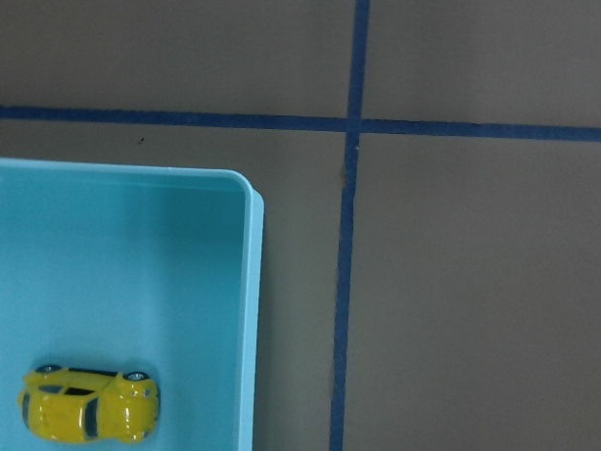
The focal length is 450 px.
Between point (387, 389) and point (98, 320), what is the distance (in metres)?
0.230

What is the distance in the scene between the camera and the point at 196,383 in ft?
1.151

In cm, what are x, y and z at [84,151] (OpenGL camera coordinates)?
(-16.8, 5.8, -35.2)

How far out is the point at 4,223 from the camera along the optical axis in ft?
1.171

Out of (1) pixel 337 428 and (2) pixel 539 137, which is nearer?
(2) pixel 539 137

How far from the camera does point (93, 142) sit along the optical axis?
0.351m

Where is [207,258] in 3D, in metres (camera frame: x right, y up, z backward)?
(-0.071, -0.025, -0.345)

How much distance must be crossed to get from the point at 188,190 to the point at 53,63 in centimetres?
14.6

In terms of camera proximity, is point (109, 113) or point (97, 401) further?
point (109, 113)

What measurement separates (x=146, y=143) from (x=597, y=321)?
0.362 meters

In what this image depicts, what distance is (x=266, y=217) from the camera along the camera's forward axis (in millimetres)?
344

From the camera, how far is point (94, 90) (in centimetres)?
34.9

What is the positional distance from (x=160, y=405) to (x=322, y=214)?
19.5cm

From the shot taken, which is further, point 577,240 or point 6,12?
point 6,12

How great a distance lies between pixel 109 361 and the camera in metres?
0.356

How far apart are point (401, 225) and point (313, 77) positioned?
0.128 meters

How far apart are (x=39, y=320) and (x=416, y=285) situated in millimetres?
295

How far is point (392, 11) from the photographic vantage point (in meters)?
0.328

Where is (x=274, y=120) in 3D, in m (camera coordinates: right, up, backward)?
(-0.019, 0.079, -0.340)

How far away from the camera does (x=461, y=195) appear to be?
0.332 m

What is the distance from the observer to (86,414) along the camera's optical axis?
0.322m
